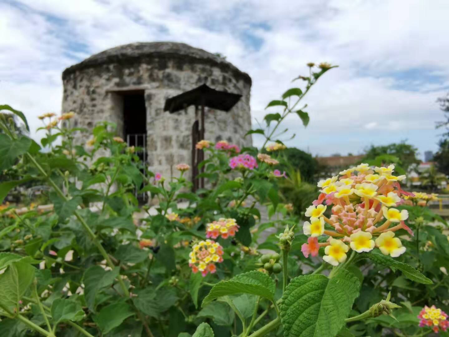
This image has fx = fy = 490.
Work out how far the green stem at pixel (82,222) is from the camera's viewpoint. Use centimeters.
61.7
